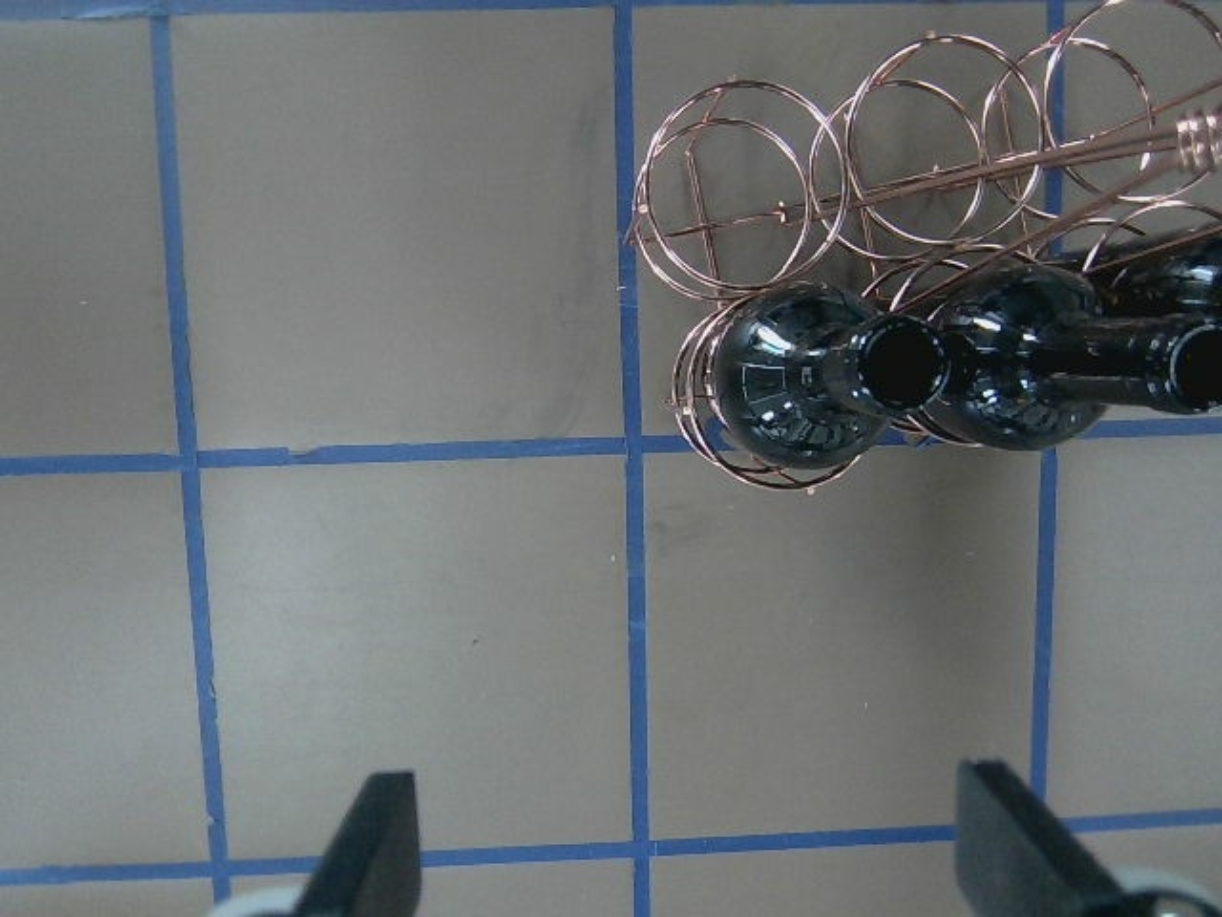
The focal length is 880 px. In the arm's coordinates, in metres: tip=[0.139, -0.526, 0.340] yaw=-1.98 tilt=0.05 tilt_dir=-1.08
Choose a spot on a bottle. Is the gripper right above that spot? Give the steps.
Bottle: pixel (787, 415)
Spot straight below the gripper: (619, 531)
Offset right in the picture ~ 0.056 m
Offset up in the picture ~ 0.065 m
Picture right, in the arm's axes = (cos(yaw), sin(yaw)) = (cos(-1.98), sin(-1.98)) = (-0.398, -0.917)
Picture up, in the arm's axes = (-sin(yaw), cos(yaw)) = (0.917, -0.398)
Move = offset right * picture right + offset up * picture up = 0.056 * (-0.398, -0.917) + 0.065 * (0.917, -0.398) = (0.037, -0.077) m
Target = tip + move = (0.139, -0.526) + (0.037, -0.077) = (0.176, -0.603) m
Distance to move = sqrt(0.037**2 + (-0.077)**2) = 0.085 m
Lined up (within 0.02 m)? 0.085 >= 0.02, so no
